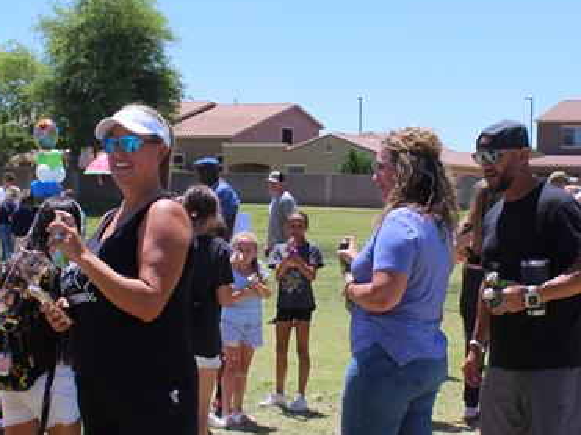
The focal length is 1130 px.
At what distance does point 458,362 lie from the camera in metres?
12.7

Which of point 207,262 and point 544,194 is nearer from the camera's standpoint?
point 544,194

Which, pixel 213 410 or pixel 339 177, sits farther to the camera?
pixel 339 177

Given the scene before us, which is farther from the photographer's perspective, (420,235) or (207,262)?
(207,262)

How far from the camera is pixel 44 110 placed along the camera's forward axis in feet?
197

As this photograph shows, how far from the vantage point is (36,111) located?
207 ft

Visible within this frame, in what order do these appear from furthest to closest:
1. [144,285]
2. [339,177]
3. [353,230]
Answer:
[339,177] → [353,230] → [144,285]

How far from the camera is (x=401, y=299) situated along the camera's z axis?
4656 mm

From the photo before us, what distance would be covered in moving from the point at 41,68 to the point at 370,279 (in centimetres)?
5778

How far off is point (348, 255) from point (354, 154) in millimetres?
62455

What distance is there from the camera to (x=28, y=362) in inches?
181

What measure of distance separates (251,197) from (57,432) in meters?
54.8

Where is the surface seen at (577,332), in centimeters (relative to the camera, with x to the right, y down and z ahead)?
(133, 53, 521)

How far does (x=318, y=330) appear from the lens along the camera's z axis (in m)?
15.6

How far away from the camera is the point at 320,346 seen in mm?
14036

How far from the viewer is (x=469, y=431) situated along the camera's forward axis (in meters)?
9.01

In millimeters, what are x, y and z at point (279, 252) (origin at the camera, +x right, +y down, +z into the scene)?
(-91, 301, 9609)

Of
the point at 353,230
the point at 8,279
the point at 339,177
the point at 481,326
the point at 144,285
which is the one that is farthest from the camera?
the point at 339,177

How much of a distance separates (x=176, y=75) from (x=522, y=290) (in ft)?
183

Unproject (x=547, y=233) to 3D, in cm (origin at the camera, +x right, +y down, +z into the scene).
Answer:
(116, 8, 509)

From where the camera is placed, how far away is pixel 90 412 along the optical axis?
400 cm

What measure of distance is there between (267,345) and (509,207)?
8.82 meters

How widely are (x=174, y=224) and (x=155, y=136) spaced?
14.2 inches
